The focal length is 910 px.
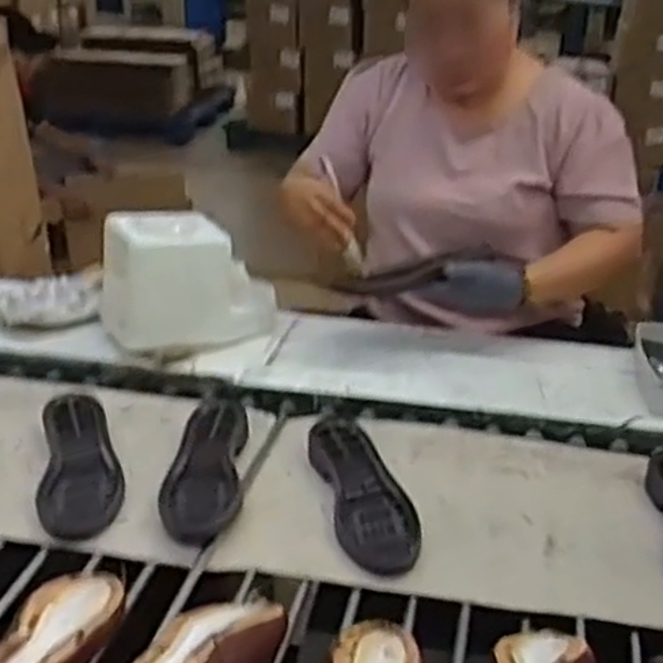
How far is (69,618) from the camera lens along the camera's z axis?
2.678 ft

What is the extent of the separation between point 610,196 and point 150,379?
74.9cm

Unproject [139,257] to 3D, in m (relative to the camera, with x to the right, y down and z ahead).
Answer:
(-0.265, -0.101, 1.280)

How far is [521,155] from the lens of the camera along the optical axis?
142.9 cm

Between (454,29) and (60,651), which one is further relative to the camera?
(454,29)

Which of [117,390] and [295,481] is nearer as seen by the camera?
[295,481]

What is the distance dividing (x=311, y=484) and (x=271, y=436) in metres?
0.13

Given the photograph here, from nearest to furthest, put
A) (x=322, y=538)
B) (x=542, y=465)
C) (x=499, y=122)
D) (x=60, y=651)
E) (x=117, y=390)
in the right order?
(x=60, y=651)
(x=322, y=538)
(x=542, y=465)
(x=117, y=390)
(x=499, y=122)

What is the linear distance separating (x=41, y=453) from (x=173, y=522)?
215mm

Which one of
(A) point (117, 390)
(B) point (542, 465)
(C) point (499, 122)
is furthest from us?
(C) point (499, 122)

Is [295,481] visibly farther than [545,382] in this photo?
No

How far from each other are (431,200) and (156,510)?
0.71 m

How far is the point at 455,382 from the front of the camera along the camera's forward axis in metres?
1.29

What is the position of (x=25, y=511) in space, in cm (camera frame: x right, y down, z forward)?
(-35.2, 20.7, 105.1)

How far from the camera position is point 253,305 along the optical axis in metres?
1.41

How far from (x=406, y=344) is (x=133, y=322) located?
1.336 ft

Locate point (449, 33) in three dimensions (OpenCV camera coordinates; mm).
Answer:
(172, -433, 1352)

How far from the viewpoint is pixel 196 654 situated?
743 millimetres

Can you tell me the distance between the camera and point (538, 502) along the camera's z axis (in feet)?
3.57

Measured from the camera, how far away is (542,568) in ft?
3.30

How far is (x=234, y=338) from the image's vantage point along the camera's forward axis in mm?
1361

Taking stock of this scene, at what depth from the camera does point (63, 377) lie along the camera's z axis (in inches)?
54.22
